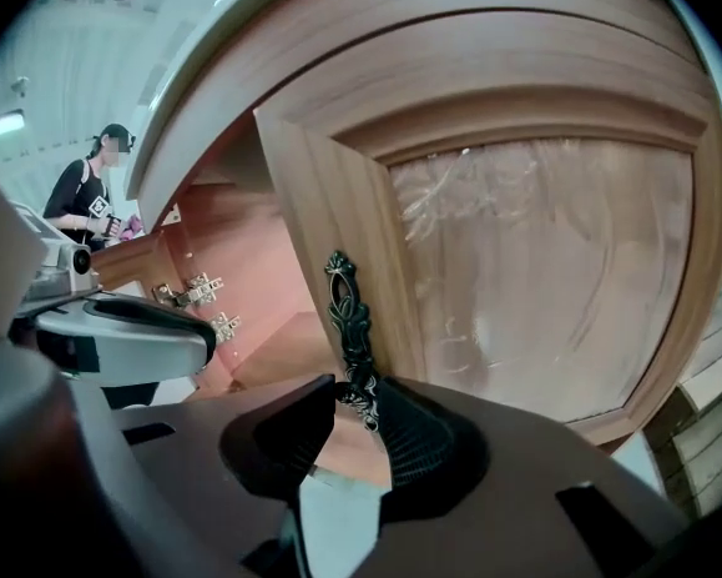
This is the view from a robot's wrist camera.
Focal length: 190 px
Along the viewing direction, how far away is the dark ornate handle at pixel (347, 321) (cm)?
9.8 centimeters.
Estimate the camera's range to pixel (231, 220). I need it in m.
0.304 meters.
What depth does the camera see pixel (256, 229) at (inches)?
14.3 inches.
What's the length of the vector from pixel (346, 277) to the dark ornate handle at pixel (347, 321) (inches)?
0.9 inches.
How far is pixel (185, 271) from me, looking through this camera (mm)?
226 millimeters.
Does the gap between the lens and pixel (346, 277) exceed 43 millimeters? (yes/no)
Yes.
